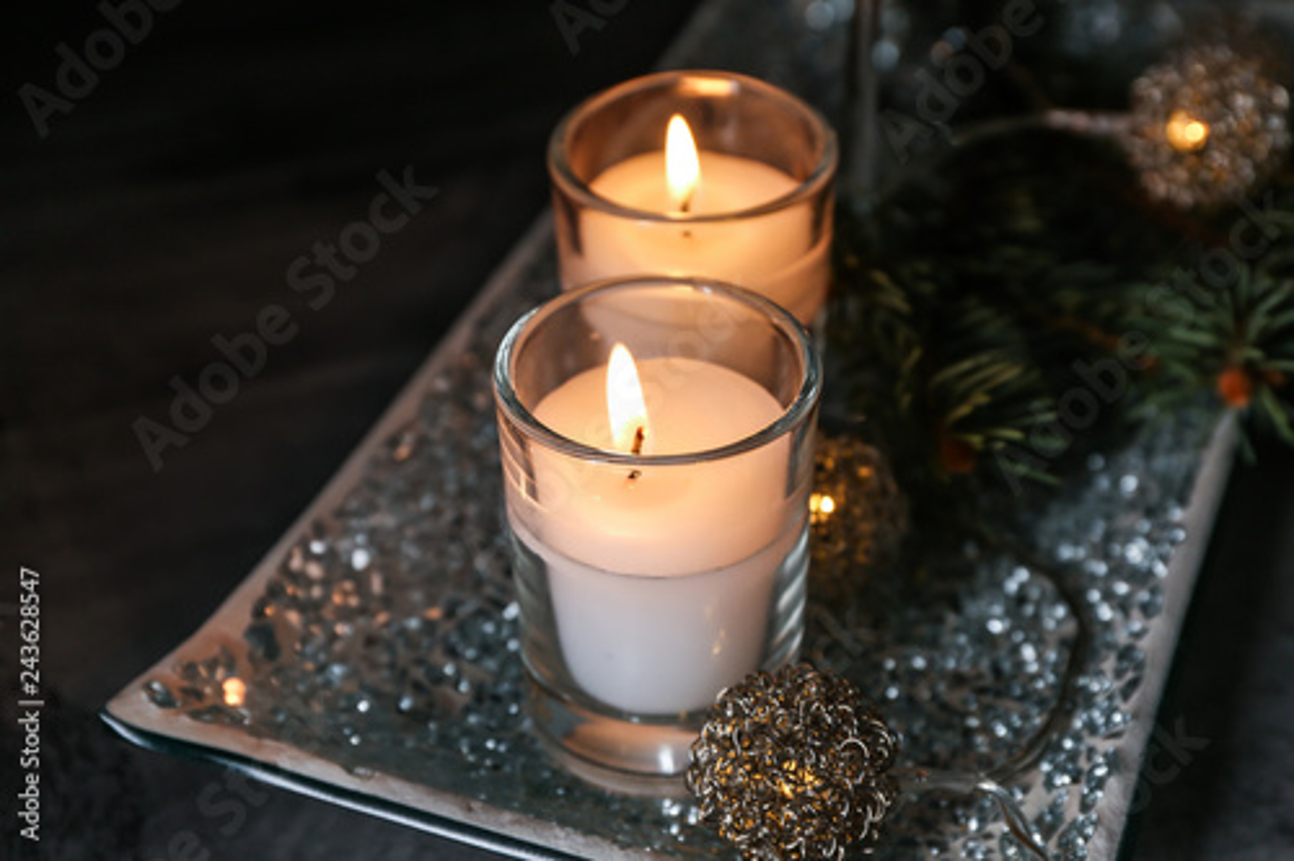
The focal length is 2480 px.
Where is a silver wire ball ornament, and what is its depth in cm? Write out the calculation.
Position in the image: (793, 766)
Opposite edges: (692, 758), (888, 771)
Apparent size = √((888 − 692)² + (771 − 758)²) = 196 px
Physical size ≈ 3.2 cm
Depth = focal length × physical size ÷ apparent size = 2480 × 3.2 ÷ 196 = 40.5 cm
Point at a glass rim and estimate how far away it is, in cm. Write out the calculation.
Position in the image: (679, 458)
Opposite edges: (495, 378), (821, 371)
Apparent size = √((821 − 495)² + (378 − 371)²) = 326 px
Physical size ≈ 5.3 cm
Depth = focal length × physical size ÷ apparent size = 2480 × 5.3 ÷ 326 = 40.3 cm
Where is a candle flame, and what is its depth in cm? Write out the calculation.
Position in the image: (625, 402)
Opposite edges: (619, 345), (632, 453)
Apparent size = √((632 − 619)² + (453 − 345)²) = 109 px
Physical size ≈ 1.8 cm
Depth = focal length × physical size ÷ apparent size = 2480 × 1.8 ÷ 109 = 41.0 cm
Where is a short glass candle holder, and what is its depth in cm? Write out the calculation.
Position in the image: (656, 510)
Opposite edges: (630, 784), (671, 283)
Apparent size = √((671 − 630)² + (784 − 283)²) = 503 px
Physical size ≈ 8.5 cm
Depth = focal length × physical size ÷ apparent size = 2480 × 8.5 ÷ 503 = 41.9 cm
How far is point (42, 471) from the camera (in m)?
0.529
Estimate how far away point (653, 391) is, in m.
0.428
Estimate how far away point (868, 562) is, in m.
0.457
